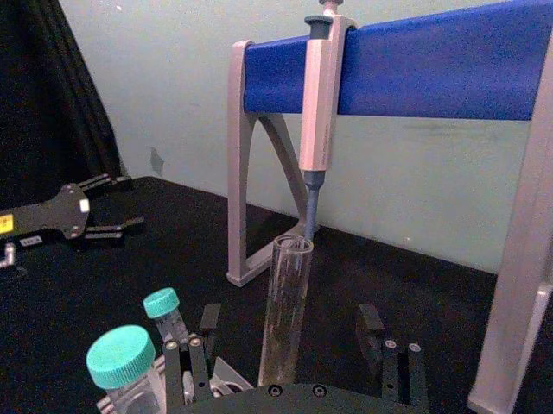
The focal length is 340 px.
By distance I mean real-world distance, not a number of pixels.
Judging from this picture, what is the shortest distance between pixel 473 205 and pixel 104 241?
397 millimetres

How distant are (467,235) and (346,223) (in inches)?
6.36

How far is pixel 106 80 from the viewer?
2.755 ft

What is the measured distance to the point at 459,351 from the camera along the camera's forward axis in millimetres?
298

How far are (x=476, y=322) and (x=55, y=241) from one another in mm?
434

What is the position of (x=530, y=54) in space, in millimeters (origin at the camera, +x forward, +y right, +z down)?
(191, 145, -87)

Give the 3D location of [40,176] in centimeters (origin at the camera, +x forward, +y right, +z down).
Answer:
(88.5, -61.4, -8.1)

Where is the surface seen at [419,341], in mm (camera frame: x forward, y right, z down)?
(313, 134, 125)

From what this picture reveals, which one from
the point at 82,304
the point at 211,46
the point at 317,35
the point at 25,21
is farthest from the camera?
the point at 25,21

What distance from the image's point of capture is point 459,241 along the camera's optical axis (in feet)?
1.308

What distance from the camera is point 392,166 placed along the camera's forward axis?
416 millimetres

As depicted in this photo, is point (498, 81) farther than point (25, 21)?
No

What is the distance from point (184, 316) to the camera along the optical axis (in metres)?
0.387

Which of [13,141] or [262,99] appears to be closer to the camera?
[262,99]

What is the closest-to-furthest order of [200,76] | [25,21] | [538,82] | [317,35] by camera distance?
[538,82], [317,35], [200,76], [25,21]

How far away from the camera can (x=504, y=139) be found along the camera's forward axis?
0.326m

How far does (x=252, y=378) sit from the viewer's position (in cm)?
30.4

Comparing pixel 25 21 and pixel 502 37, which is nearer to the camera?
pixel 502 37

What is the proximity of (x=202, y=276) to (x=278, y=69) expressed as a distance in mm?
278

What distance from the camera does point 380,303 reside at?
363mm

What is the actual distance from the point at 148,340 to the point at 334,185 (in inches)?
13.69

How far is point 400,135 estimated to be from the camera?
1.291 feet

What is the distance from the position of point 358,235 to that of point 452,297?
16.4 cm
